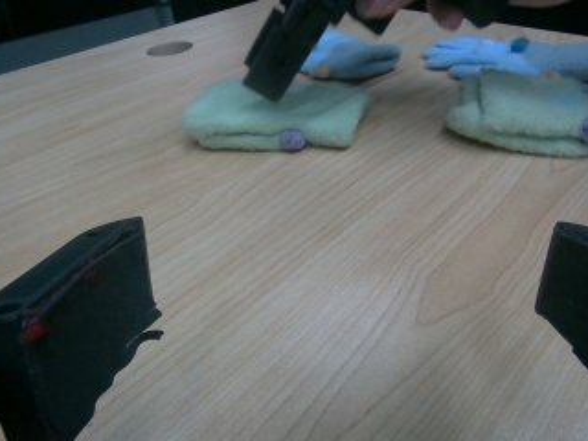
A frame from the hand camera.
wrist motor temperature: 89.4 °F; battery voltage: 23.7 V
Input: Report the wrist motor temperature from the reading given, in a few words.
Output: 89.4 °F
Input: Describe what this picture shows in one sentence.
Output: Folded pale green fabric items and light blue gloves lie on a wood-grain table, with dark gripper jaws at the left and right edges and another dark tool near a hand at the top.
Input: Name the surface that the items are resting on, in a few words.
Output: A light wood-grain tabletop
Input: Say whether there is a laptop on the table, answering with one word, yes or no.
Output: No
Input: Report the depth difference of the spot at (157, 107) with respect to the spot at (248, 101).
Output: ~0.057 m
